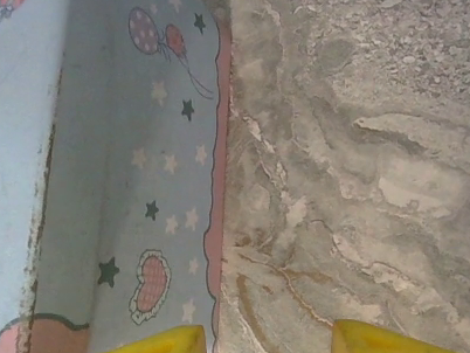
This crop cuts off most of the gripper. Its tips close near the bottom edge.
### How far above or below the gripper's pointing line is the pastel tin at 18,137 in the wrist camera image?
41 mm up.

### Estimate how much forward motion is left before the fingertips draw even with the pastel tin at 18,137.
Approx. 11 mm.

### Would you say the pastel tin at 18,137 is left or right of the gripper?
Left, that's it.

